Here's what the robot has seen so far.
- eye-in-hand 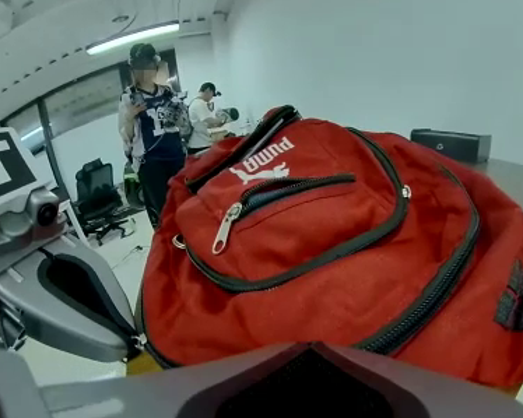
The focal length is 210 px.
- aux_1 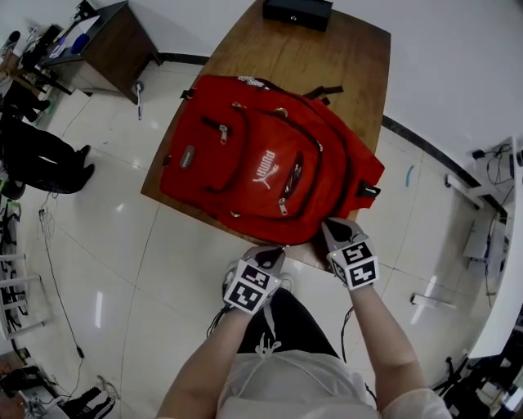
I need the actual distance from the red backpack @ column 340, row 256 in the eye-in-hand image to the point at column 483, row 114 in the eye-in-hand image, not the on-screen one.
about 83.0 cm
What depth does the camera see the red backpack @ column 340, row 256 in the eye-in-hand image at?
about 15.1 cm
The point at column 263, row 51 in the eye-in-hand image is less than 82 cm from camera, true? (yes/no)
no
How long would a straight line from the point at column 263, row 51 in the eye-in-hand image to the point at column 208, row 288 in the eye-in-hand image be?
about 247.5 cm
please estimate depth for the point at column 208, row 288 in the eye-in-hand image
about 16.2 cm
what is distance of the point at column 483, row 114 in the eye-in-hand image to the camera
about 45.7 cm
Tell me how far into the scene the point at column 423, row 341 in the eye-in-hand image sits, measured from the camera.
about 6.6 cm
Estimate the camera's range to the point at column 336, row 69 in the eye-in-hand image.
about 113.3 cm
